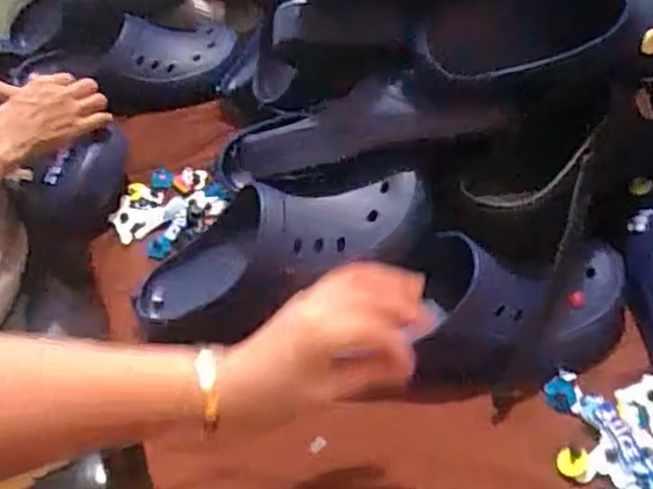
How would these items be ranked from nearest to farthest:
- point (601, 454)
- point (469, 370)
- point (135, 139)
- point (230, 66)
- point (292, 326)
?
point (292, 326), point (601, 454), point (469, 370), point (230, 66), point (135, 139)

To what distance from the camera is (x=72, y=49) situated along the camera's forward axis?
3.072 feet

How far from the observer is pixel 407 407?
0.597 meters

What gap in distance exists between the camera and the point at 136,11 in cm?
90.2

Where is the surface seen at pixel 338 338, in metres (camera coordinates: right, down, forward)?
(0.008, 0.057, 0.428)

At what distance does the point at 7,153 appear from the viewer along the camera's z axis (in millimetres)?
681

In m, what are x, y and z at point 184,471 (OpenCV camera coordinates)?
(-0.115, 0.184, 0.594)

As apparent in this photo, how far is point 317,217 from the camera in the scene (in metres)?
0.599

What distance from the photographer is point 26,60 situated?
100.7cm

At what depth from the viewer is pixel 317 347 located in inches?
16.94

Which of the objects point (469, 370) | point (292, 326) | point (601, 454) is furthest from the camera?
point (469, 370)

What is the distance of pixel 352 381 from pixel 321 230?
0.631ft

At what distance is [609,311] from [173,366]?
0.380 m

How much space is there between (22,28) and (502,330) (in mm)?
782

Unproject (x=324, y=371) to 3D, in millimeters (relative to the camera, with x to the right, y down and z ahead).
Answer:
(-1, 77, 432)

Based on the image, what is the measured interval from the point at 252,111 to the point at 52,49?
12.12 inches

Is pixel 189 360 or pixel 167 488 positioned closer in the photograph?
pixel 189 360

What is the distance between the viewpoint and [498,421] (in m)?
0.581

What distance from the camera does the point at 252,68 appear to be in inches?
32.88

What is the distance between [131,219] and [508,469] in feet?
1.526

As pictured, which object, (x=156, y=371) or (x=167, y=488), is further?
(x=167, y=488)

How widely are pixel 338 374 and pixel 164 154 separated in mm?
678

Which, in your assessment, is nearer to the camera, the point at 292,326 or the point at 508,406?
the point at 292,326
